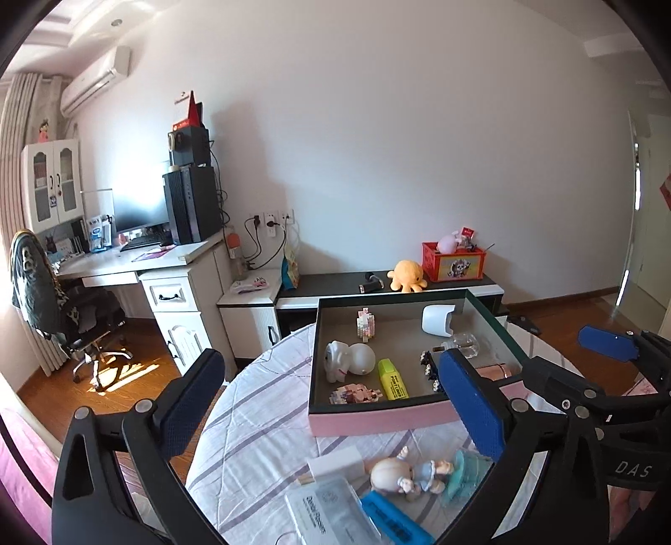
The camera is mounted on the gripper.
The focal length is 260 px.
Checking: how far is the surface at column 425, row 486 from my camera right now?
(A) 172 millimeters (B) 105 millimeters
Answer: A
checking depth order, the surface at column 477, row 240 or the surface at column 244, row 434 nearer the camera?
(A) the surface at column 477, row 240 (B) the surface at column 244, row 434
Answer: B
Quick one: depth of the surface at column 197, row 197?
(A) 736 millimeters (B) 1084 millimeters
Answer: B
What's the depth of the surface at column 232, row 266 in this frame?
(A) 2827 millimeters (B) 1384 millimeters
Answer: B
